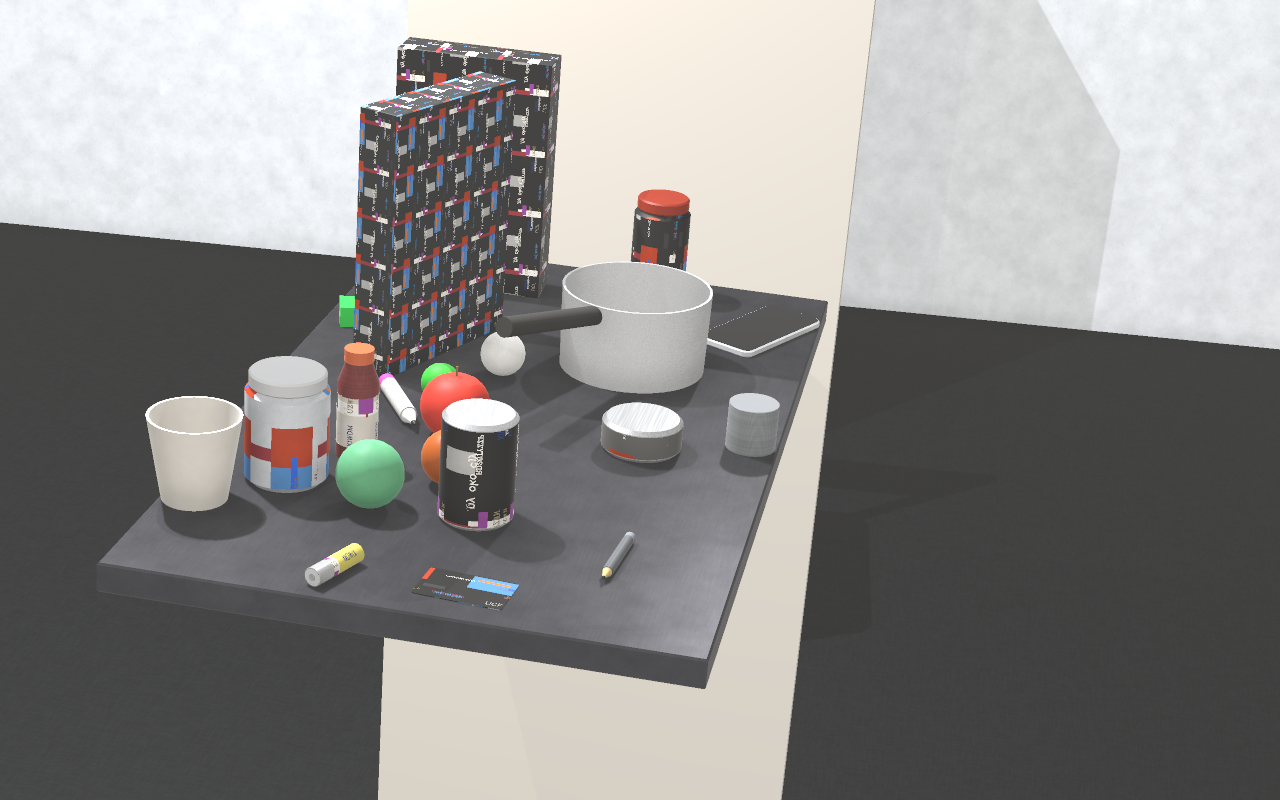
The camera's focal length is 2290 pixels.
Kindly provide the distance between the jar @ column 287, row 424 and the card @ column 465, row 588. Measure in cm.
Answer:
26 centimeters
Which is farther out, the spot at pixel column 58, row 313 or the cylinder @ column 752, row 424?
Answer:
the spot at pixel column 58, row 313
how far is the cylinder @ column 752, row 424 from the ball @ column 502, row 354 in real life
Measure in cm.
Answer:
31 centimeters
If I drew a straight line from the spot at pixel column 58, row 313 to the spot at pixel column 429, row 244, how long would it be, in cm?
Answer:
283 centimeters
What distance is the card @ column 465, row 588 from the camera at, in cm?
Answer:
208 centimeters
